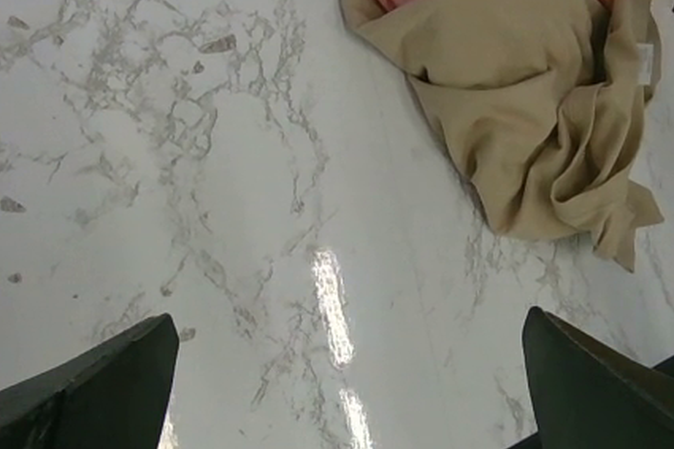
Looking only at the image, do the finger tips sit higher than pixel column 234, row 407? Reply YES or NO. YES
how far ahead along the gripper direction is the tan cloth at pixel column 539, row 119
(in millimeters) Approx. 283 mm
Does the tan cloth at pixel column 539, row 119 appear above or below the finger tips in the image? Above
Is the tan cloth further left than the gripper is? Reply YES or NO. NO
